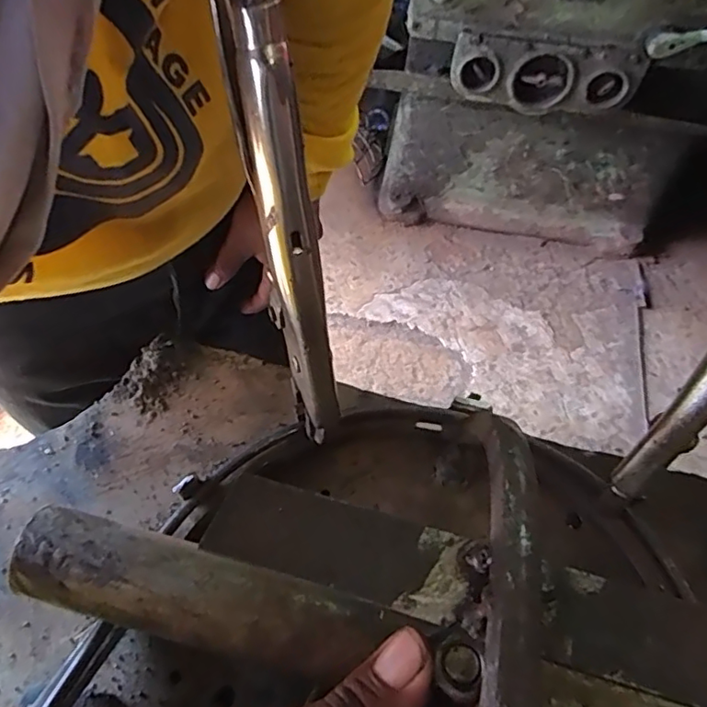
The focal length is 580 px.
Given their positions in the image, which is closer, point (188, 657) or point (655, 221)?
point (188, 657)

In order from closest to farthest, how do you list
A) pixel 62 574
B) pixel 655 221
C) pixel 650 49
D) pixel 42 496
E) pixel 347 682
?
1. pixel 347 682
2. pixel 62 574
3. pixel 42 496
4. pixel 650 49
5. pixel 655 221

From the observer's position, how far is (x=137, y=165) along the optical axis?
24.9cm

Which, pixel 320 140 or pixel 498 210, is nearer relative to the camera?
pixel 320 140

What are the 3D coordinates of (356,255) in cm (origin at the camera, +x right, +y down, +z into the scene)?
(0.3, -24.8, 148.2)

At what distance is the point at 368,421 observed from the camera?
263 mm

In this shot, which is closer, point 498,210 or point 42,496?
point 42,496

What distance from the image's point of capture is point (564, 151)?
1.395 metres

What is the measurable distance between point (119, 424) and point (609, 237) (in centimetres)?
148.3

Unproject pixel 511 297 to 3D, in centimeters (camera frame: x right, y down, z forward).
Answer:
(37.7, -13.3, 143.3)

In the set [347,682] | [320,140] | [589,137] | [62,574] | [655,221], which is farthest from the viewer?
[655,221]

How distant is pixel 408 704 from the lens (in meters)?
0.154

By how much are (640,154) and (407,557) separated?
58.47 inches

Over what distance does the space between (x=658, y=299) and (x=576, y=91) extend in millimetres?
552

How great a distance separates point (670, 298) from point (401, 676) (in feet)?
4.947

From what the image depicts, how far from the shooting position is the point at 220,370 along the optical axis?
0.279 meters

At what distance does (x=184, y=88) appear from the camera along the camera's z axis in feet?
0.907

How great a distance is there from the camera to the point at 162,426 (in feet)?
0.860

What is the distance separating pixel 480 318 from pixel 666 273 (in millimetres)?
485

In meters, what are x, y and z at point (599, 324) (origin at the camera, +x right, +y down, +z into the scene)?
(0.564, -0.063, 1.386)

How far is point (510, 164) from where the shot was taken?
144.6cm

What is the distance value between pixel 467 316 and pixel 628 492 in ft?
3.916

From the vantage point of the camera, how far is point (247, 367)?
281 millimetres
